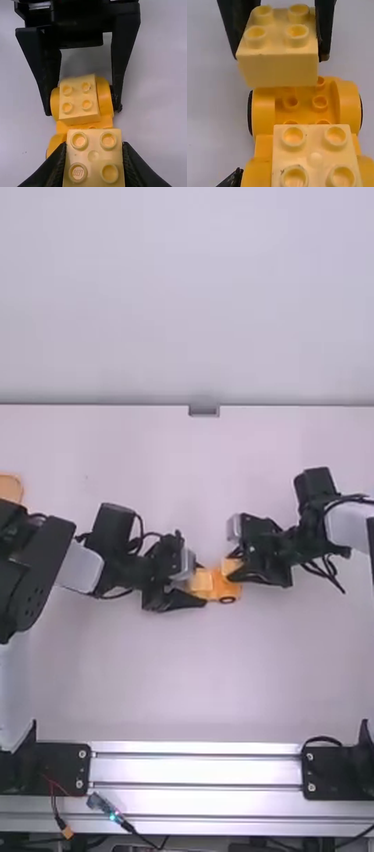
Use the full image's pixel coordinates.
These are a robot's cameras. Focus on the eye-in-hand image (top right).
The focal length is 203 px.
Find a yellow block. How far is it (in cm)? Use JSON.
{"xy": [279, 72], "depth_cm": 8.6}
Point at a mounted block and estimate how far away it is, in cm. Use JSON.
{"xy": [315, 160], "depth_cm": 7.1}
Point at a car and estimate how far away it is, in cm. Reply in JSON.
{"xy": [263, 113], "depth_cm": 9.5}
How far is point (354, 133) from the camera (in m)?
0.099
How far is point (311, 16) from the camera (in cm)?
9.3
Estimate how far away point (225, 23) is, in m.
0.085
